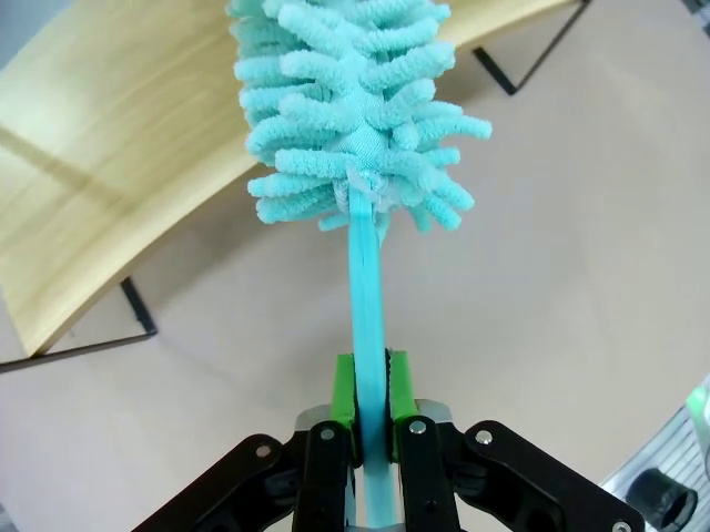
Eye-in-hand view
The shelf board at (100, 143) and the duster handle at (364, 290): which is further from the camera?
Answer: the shelf board
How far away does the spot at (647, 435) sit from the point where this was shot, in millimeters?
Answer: about 325 mm
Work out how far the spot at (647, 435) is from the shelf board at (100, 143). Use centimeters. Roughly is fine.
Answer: about 53 cm
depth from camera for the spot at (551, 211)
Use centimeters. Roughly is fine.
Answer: about 33 cm
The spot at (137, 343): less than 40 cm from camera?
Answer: yes
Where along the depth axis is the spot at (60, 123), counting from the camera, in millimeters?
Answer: about 167 mm
